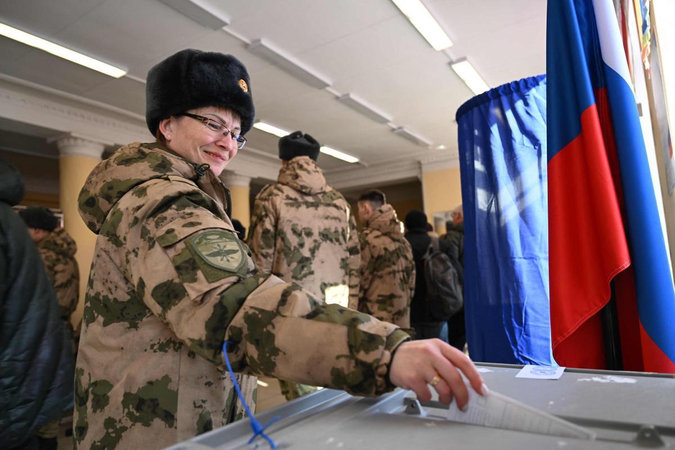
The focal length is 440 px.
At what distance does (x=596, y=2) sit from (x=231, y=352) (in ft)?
4.04

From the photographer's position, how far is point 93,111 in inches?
269

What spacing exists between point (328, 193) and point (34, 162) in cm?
849

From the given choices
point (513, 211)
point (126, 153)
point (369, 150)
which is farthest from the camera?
point (369, 150)

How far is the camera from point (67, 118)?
661 cm

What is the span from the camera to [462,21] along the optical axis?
4852 mm

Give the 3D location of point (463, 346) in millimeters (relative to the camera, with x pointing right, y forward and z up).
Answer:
(1272, 4465, -1221)

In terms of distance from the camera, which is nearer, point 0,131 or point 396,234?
point 396,234

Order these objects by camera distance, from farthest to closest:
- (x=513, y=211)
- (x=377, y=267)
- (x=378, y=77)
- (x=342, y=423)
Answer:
1. (x=378, y=77)
2. (x=377, y=267)
3. (x=513, y=211)
4. (x=342, y=423)

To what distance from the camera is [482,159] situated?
1696 mm

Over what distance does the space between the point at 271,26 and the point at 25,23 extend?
2491 millimetres

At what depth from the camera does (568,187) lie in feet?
3.84

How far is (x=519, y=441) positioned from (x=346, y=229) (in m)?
2.62

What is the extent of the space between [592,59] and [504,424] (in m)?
1.06

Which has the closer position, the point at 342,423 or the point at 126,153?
the point at 342,423

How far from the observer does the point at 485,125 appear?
5.52ft

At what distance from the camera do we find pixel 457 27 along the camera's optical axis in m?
4.98

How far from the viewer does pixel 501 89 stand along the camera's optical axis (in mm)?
1634

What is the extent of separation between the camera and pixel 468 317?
5.68ft

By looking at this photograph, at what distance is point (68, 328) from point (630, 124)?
14.2 feet

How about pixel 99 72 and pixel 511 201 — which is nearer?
pixel 511 201

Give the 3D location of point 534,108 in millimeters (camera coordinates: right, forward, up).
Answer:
(709, 1593, 419)

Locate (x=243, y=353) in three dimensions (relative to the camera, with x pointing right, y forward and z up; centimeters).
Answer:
(-15, 71, -21)
